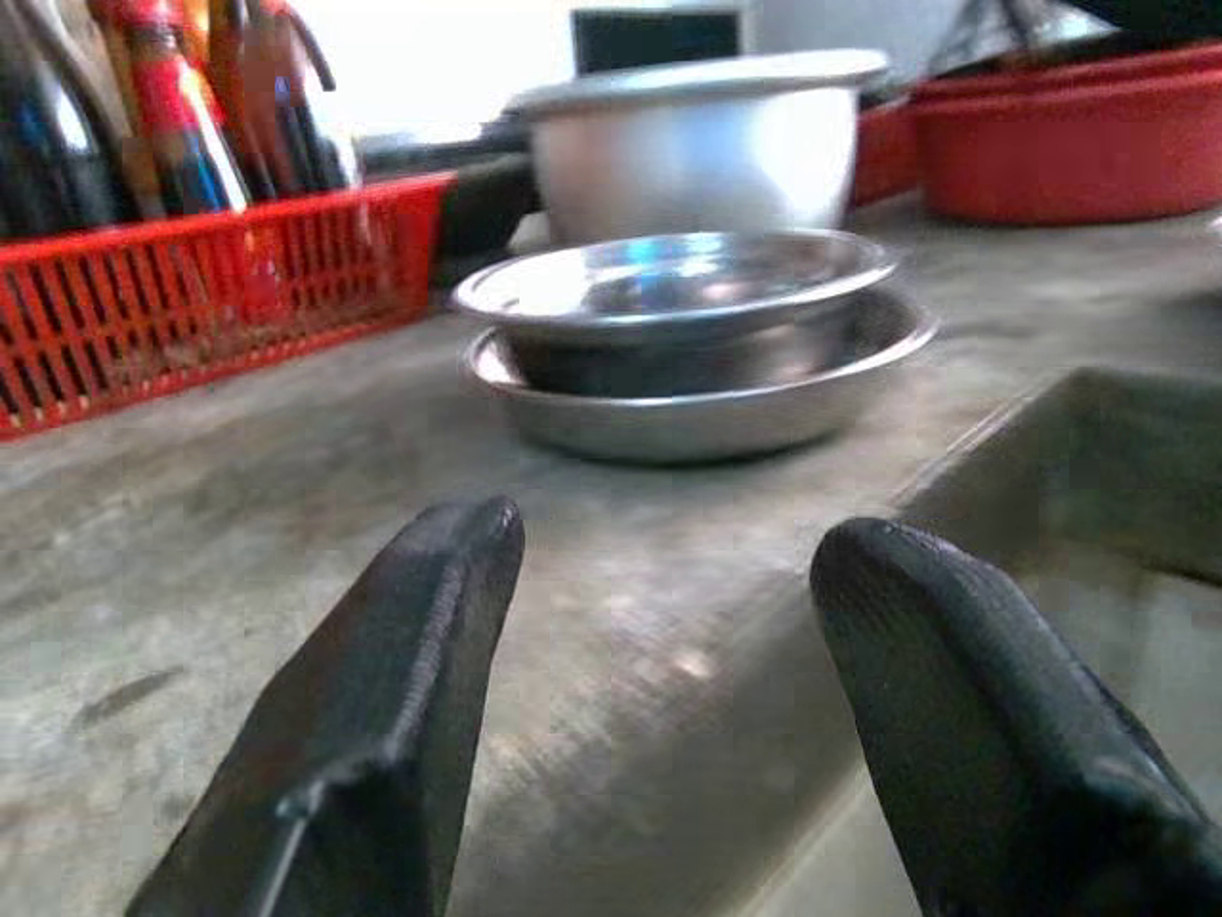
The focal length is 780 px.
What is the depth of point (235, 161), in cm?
43.6
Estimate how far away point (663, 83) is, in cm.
40.2
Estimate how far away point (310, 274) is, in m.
0.446
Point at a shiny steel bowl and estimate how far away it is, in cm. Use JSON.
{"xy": [655, 291], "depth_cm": 35.0}
